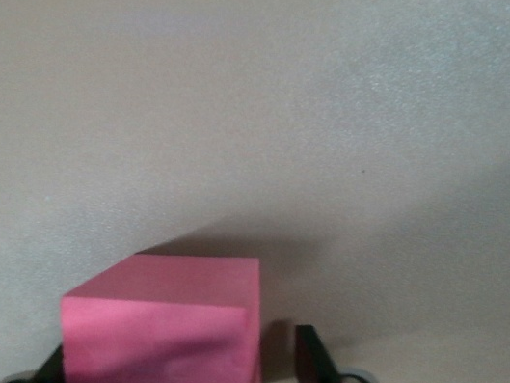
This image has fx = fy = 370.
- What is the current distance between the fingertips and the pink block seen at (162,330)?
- approximately 2.3 inches
